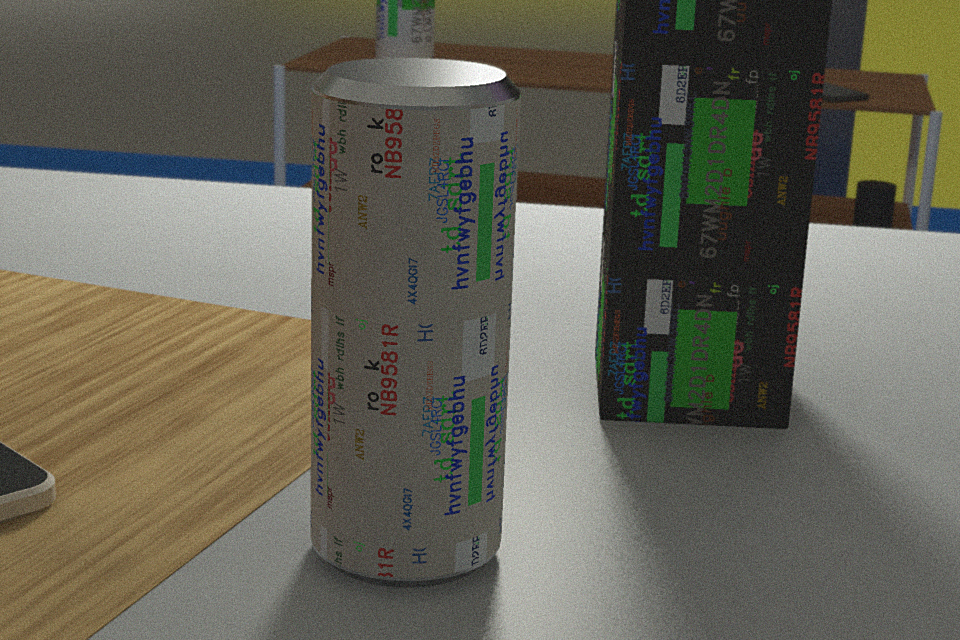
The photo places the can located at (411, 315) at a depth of thirty-nine centimetres.
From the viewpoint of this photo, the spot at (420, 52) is two hundred sixteen centimetres away.
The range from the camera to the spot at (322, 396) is forty-one centimetres.
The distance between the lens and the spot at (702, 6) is fifty centimetres.
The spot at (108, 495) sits forty-seven centimetres from the camera.
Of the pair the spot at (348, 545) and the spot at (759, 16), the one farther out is the spot at (759, 16).
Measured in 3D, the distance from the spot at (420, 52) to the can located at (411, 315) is one hundred eighty-one centimetres.
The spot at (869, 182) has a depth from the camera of two hundred eleven centimetres.
